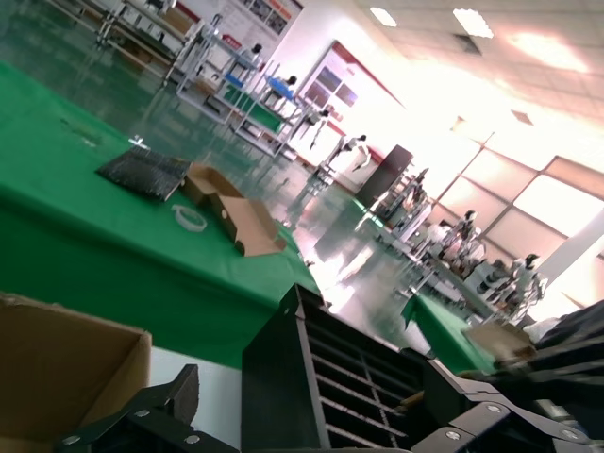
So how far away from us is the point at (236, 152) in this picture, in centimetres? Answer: About 574.0 cm
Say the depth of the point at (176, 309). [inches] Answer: About 33.3 in
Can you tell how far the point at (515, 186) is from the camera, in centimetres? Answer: About 816.1 cm
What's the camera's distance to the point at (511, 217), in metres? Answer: About 8.087 m
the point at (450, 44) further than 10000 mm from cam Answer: No
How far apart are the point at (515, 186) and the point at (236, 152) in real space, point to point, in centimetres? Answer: About 627.0 cm
